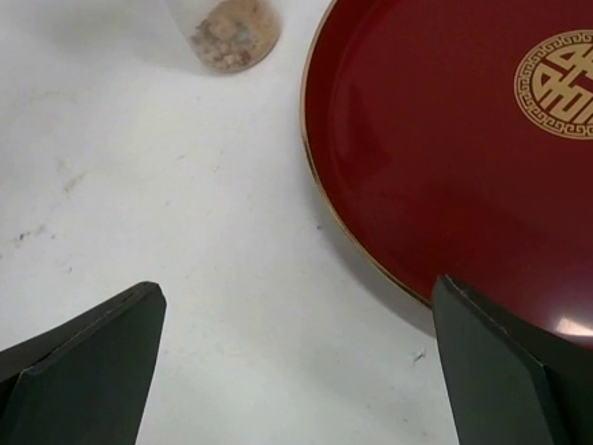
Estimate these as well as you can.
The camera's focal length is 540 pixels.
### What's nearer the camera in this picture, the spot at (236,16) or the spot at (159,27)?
The spot at (236,16), it seems.

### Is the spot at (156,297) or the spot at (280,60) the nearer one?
the spot at (156,297)

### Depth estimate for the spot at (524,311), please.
That's 240 mm.

